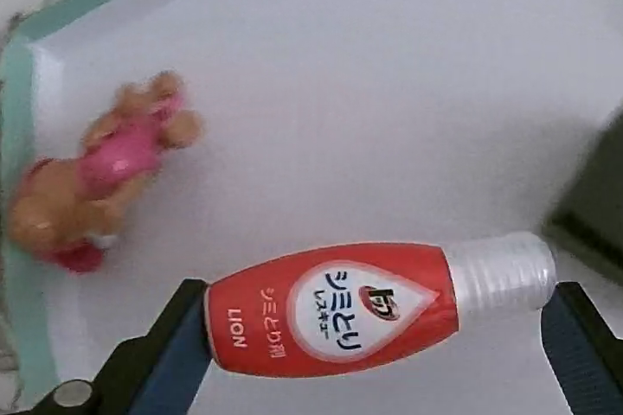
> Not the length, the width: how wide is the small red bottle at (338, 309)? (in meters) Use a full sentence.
The width of the small red bottle at (338, 309) is 0.025 m.
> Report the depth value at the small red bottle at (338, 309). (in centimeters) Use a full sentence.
Measured from the camera, the small red bottle at (338, 309) is 10.2 cm away.
